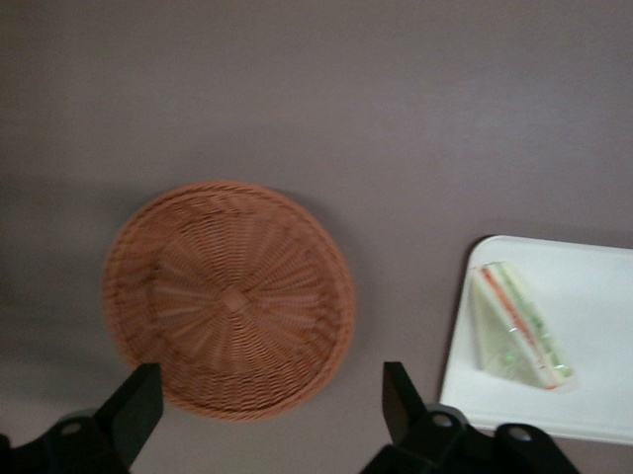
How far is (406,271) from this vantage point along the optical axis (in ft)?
1.57

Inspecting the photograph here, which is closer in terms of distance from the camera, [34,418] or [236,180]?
[236,180]

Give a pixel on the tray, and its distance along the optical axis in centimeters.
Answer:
(584,406), 51.4 centimeters

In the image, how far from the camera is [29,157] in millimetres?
462

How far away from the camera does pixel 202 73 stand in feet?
1.43

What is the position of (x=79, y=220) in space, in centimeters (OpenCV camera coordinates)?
(-30.0, -2.7, 47.8)

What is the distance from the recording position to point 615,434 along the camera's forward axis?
0.52 m

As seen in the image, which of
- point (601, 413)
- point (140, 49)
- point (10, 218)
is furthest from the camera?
point (601, 413)

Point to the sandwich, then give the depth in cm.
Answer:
(517, 328), 48.5 cm

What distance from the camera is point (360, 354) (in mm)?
507

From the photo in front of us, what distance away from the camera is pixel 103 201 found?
0.47 m

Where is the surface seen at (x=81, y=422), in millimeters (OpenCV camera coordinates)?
(-65, 49, 104)

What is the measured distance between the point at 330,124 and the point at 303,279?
187 millimetres

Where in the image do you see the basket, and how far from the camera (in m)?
(229, 299), 0.482 m

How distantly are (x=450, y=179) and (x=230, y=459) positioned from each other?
0.49m

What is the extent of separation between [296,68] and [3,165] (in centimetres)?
37.5

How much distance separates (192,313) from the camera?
488 millimetres

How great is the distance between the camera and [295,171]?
0.46m

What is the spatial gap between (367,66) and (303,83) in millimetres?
74

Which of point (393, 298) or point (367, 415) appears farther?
point (367, 415)
